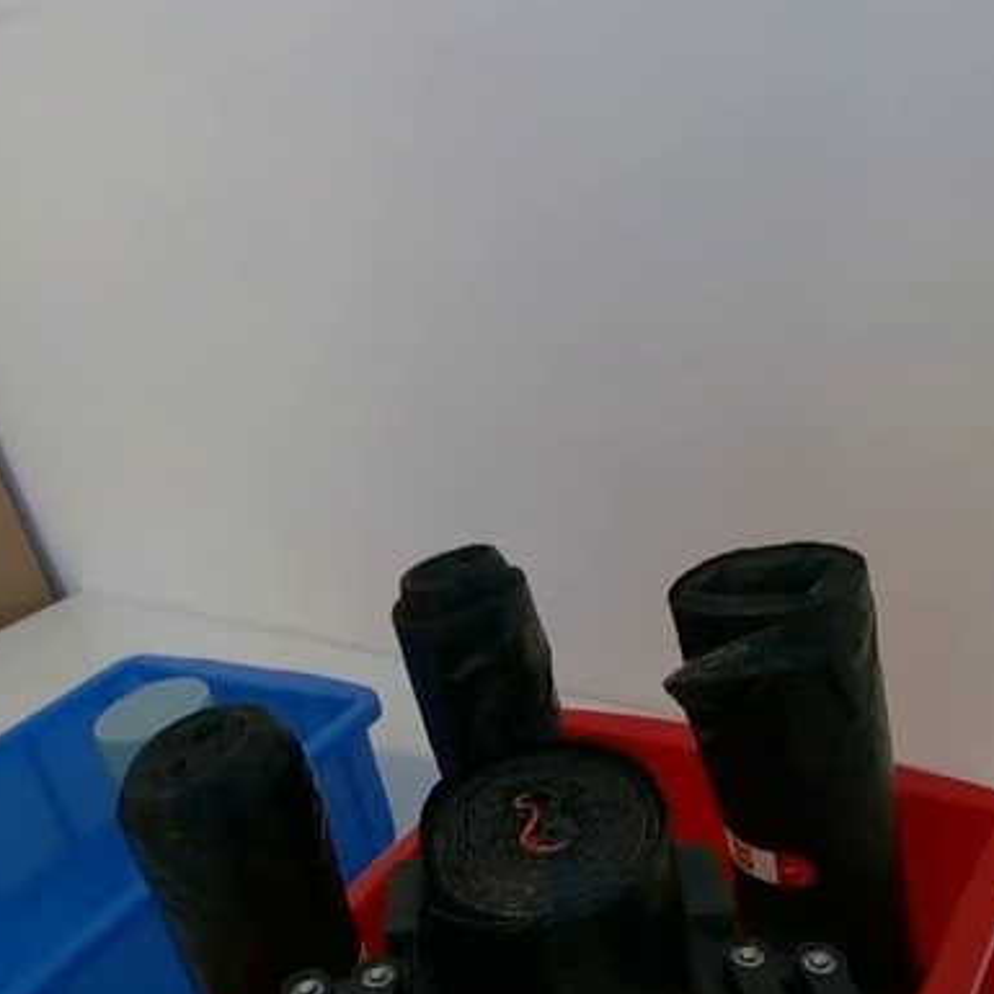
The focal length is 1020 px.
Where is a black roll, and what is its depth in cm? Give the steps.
Pixel: (223, 827)
Endpoints: (168, 927), (331, 850)
Span in the image = √((331 - 168)² + (927 - 850)²) = 180 px
Physical span ≈ 3.9 cm
Depth = focal length · physical span / span in the image = 1020 · 3.9 / 180 = 22.1 cm
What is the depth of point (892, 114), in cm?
32.1
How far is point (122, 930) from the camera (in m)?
0.336
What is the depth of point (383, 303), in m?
0.490
